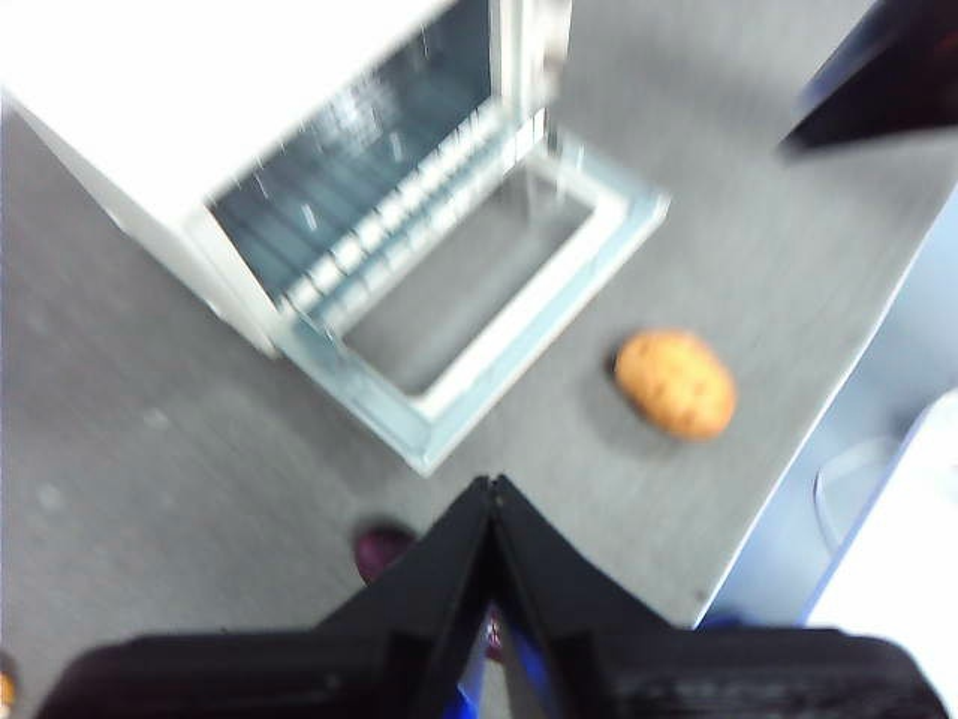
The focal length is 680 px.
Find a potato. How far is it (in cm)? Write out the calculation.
Location: (669, 373)
Opposite edges: (633, 337), (723, 427)
Size in pixels = √((723 − 633)² + (427 − 337)²) = 127 px
Physical size ≈ 9.4 cm
Distance = focal length × physical size / size in pixels = 680 × 9.4 / 127 = 50.3 cm
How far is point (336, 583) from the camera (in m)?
0.48
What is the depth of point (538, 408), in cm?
53.5
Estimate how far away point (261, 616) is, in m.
0.48
